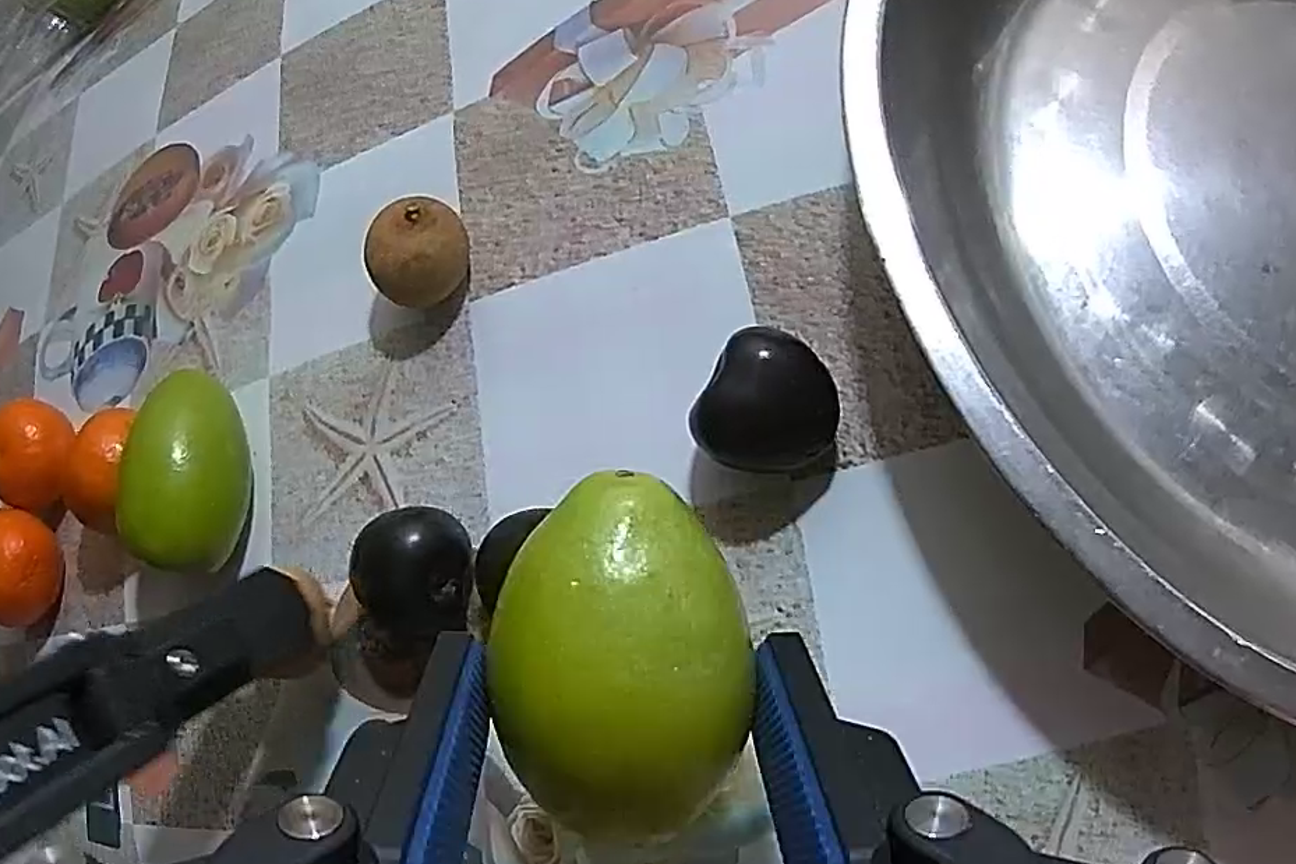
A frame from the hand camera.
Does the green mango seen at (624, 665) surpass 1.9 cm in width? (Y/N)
Y
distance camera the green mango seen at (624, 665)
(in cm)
10.1 cm
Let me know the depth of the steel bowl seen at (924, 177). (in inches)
5.6 in
